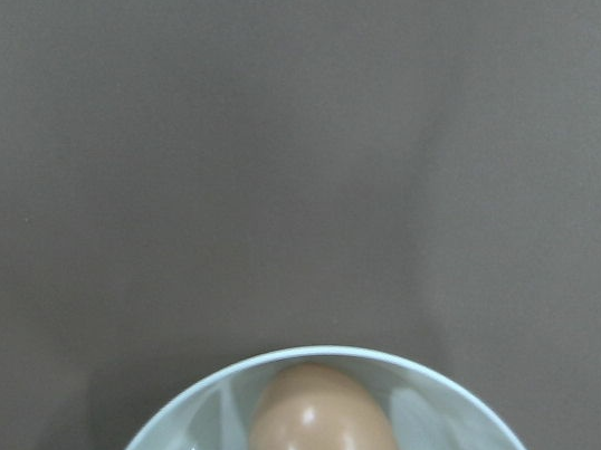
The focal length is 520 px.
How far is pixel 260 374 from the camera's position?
0.158 meters

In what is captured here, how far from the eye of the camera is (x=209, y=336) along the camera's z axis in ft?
0.562

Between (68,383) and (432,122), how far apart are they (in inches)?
5.84

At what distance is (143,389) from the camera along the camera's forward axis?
0.170 metres

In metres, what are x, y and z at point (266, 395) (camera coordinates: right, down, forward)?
(-0.010, 0.049, 0.151)

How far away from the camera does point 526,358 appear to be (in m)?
0.177

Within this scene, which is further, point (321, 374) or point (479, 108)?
point (479, 108)

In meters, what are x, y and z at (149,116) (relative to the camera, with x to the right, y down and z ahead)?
(-0.050, -0.036, 0.170)

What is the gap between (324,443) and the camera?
13.6 centimetres

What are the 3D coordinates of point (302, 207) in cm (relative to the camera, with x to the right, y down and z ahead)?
(0.1, -0.6, 17.3)

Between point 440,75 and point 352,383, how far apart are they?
0.104 meters

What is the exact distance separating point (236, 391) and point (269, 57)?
0.108m

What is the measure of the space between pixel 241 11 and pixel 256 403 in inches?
5.02

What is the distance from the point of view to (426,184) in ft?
0.573

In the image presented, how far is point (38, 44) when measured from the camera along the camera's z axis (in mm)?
169

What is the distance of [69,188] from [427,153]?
11.9 cm

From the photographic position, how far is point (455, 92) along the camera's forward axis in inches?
6.89

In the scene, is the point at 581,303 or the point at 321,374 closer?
the point at 321,374

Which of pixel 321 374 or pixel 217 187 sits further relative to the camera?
pixel 217 187

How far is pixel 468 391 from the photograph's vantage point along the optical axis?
17.5cm

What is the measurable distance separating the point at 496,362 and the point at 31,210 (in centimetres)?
16.2
